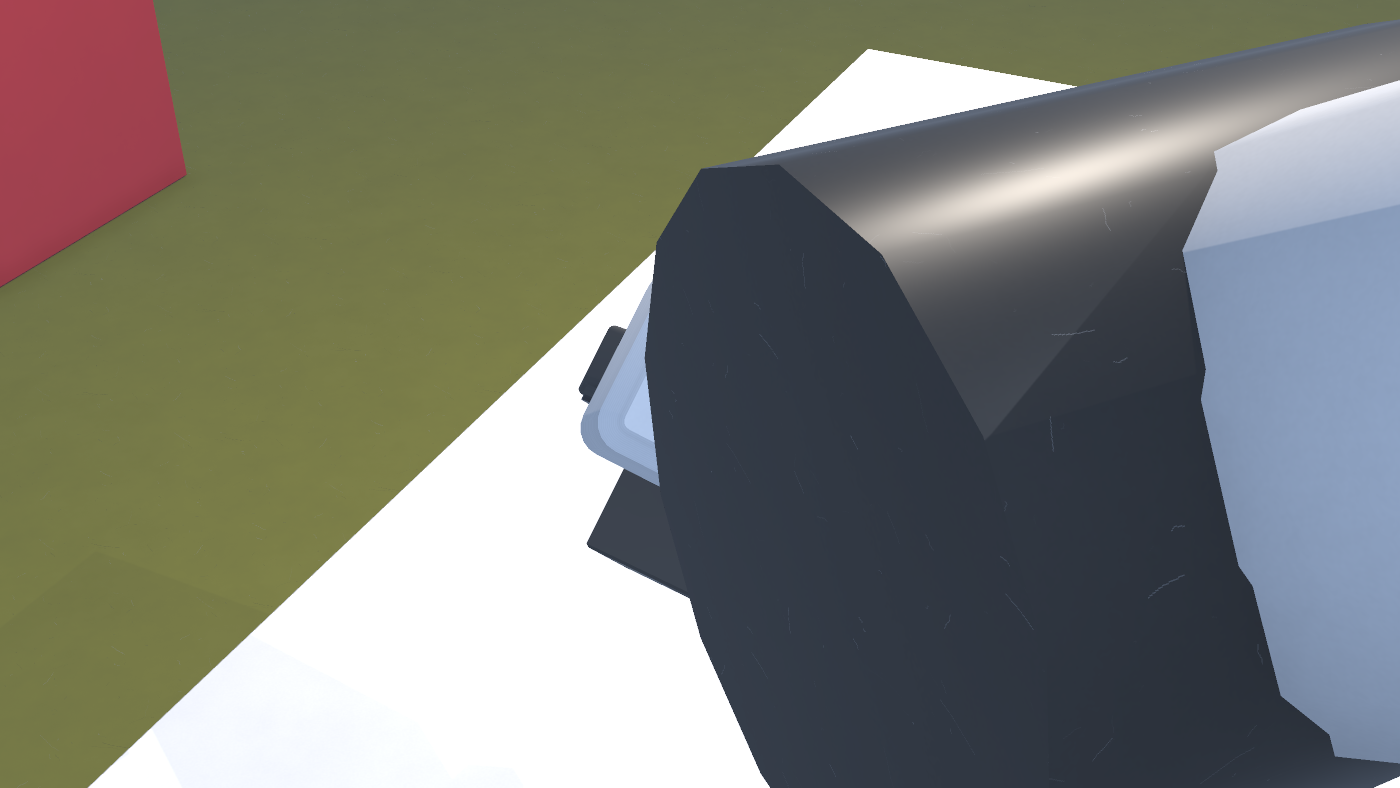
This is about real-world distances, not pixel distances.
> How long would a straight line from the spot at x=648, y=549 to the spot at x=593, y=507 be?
19.2 centimetres
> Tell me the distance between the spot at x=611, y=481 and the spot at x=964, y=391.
50.5 centimetres
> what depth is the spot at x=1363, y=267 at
15.9 centimetres
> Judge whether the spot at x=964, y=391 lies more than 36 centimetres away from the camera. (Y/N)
N
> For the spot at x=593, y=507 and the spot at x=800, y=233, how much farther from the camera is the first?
46.2 centimetres
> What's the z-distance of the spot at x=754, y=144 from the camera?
248.0 centimetres
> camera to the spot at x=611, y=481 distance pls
66.5 centimetres
